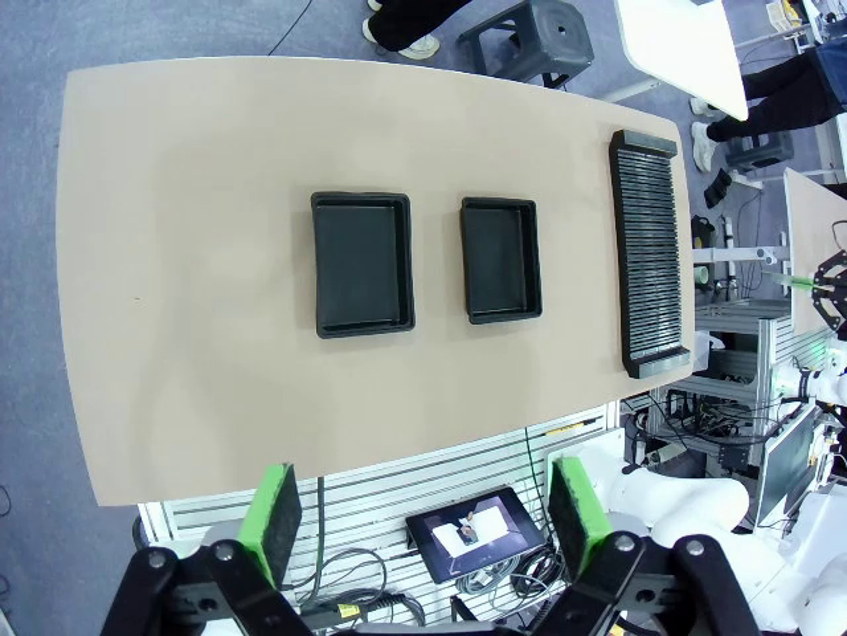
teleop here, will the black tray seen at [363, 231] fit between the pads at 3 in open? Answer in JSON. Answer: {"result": false}
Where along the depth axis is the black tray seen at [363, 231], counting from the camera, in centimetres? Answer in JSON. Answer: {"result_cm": 65.1}
